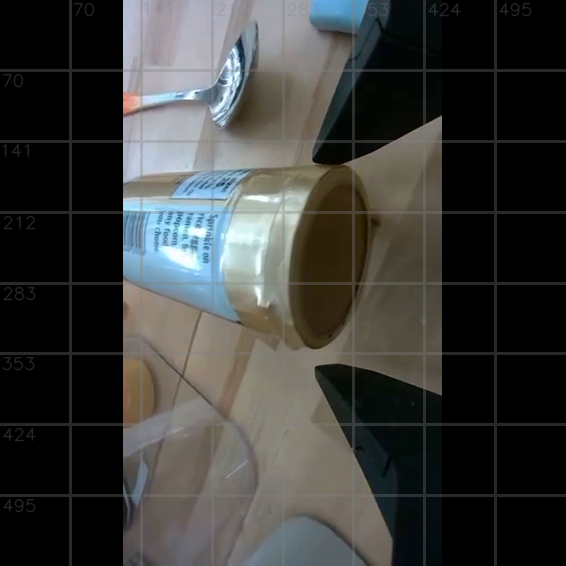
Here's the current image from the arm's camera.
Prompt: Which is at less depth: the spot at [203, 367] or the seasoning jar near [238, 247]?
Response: the seasoning jar near [238, 247]

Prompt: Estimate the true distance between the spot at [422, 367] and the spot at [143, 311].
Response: 0.192 m

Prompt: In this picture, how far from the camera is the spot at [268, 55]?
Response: 0.147 m

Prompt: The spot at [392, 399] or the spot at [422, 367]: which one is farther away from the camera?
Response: the spot at [422, 367]

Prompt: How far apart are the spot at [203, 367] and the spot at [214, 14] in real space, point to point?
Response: 0.210 m

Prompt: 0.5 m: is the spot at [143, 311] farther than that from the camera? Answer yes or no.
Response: no

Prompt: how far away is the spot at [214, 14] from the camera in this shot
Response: 0.167 m

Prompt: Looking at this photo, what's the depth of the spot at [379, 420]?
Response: 0.071 m

